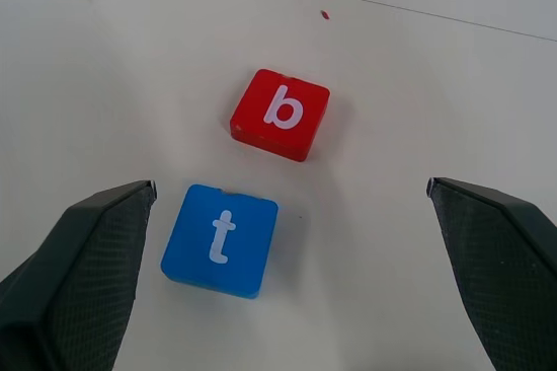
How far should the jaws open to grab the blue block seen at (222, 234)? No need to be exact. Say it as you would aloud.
thirty-two millimetres
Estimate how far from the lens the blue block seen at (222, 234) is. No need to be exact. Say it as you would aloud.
one hundred thirty-two millimetres
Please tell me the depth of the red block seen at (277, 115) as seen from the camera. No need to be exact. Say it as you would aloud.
one hundred fifty-eight millimetres
